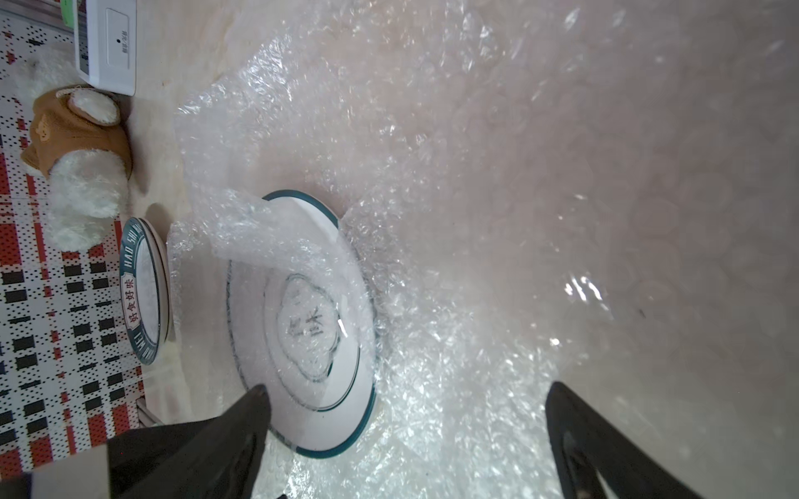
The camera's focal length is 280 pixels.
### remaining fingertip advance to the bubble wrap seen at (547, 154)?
Approximately 0.064 meters.

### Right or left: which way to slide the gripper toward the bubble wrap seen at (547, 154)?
It's right for the bubble wrap seen at (547, 154).

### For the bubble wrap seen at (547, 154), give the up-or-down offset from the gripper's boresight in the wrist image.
It's 0.067 meters up.

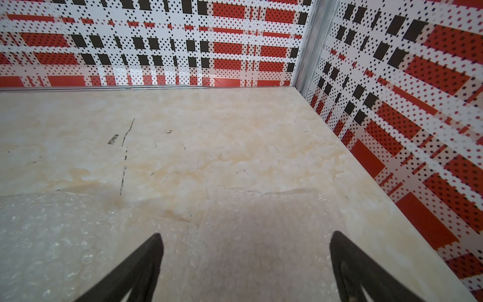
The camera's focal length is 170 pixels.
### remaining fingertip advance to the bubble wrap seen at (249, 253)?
Approximately 0.047 meters.

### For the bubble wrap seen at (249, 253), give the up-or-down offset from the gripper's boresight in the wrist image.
It's 0.077 meters down.

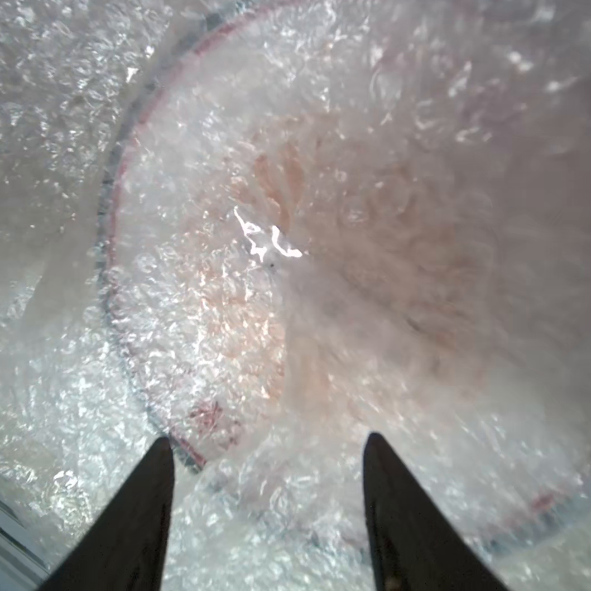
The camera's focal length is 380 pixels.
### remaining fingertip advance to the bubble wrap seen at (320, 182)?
Approximately 0.064 meters.

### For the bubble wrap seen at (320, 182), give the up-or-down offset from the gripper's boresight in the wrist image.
It's 0.050 meters up.

